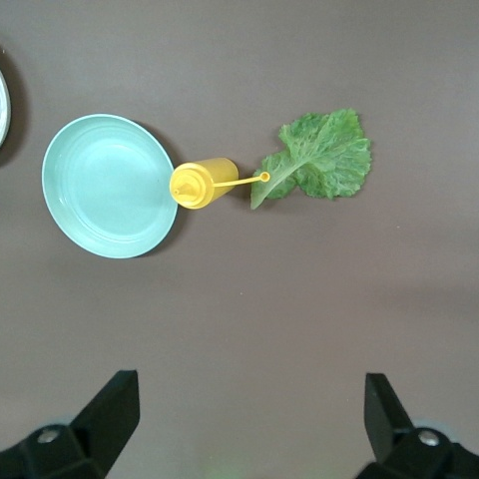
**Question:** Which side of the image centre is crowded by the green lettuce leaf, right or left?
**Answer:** Right.

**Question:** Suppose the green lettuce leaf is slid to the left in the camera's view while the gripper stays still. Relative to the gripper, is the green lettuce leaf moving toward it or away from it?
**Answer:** Toward it.

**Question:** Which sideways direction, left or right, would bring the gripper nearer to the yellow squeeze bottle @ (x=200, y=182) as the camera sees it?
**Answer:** Left.

